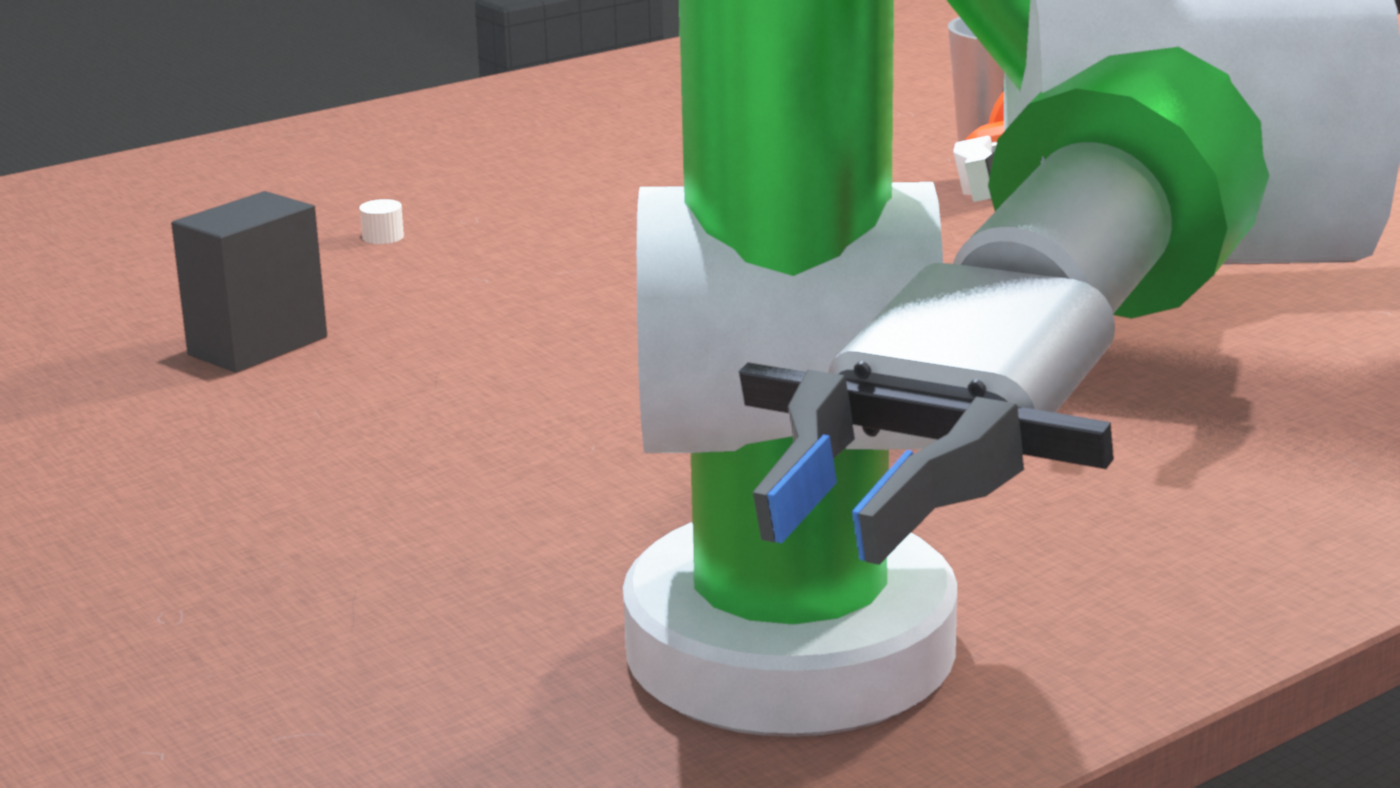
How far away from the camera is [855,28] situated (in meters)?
0.773

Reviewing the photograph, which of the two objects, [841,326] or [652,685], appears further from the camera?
[652,685]

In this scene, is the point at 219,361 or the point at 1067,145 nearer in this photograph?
the point at 1067,145

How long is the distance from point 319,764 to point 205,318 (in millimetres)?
407

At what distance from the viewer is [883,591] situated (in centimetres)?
87.5

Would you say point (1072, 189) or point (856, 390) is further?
point (1072, 189)

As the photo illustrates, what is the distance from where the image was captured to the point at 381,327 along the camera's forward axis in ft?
4.052

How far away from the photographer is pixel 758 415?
0.809 meters

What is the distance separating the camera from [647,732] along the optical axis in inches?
33.46

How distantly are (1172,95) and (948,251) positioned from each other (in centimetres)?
66.3

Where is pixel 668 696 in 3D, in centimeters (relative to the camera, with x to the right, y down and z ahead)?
(-1.2, 11.6, 85.8)

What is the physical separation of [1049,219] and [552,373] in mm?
568

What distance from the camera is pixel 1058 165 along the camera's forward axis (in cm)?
65.9

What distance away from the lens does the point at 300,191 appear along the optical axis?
1457mm

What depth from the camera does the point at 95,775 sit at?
831 millimetres

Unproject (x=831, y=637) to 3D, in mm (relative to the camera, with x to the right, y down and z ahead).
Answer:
(49, 91, 843)

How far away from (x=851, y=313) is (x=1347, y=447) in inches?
14.84
